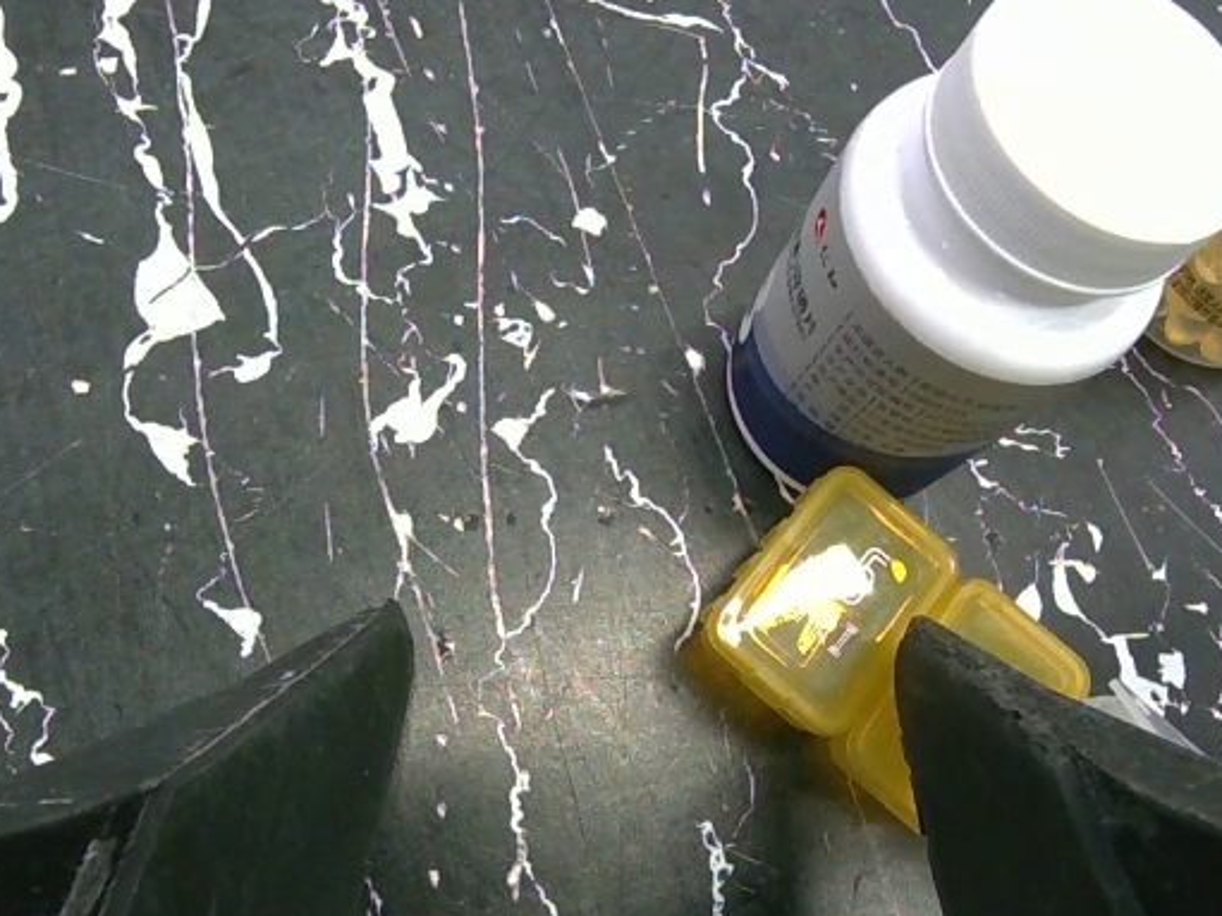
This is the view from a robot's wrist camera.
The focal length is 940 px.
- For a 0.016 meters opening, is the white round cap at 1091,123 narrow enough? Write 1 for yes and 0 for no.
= 0
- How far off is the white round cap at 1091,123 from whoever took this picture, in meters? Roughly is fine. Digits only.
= 0.11
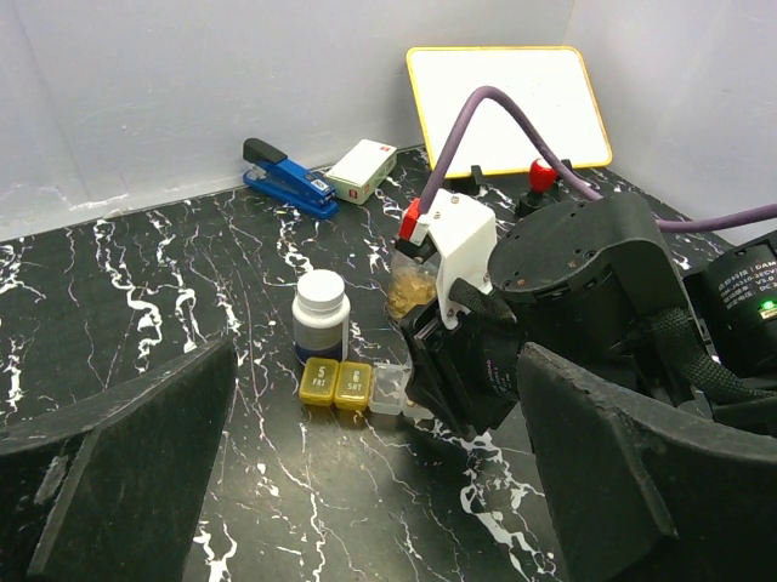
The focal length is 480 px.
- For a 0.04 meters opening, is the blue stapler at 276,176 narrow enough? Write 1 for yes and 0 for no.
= 0
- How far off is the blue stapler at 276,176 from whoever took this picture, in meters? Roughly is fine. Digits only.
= 0.62
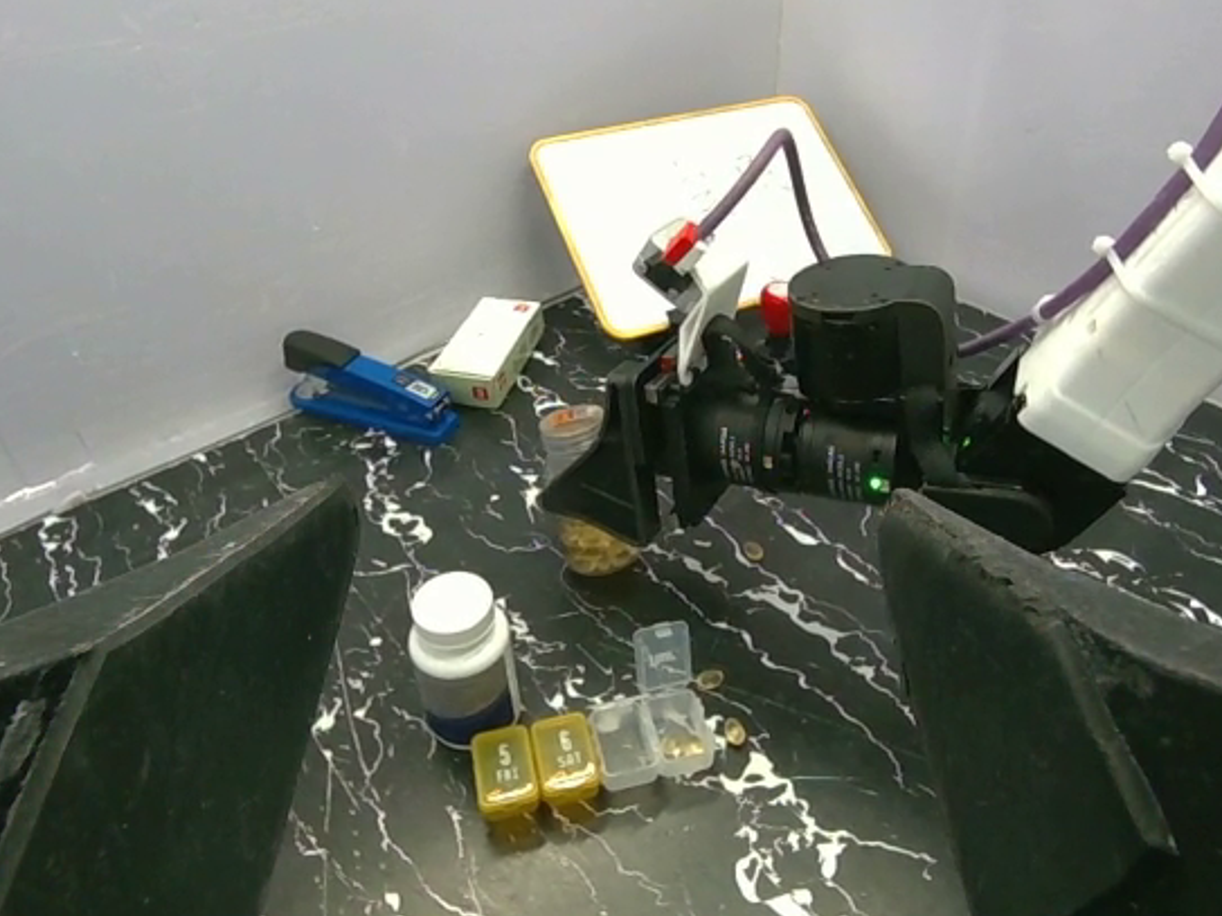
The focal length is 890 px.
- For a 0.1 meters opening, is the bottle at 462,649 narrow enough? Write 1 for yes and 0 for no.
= 1
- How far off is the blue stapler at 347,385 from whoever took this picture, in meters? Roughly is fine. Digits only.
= 0.68
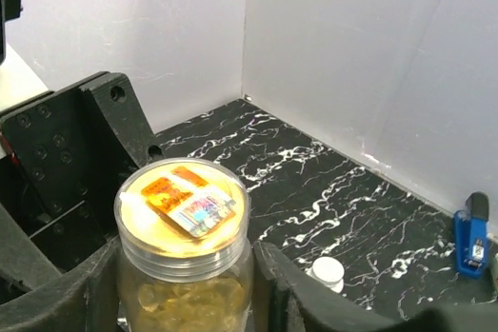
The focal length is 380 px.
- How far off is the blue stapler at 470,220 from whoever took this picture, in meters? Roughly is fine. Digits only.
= 0.60
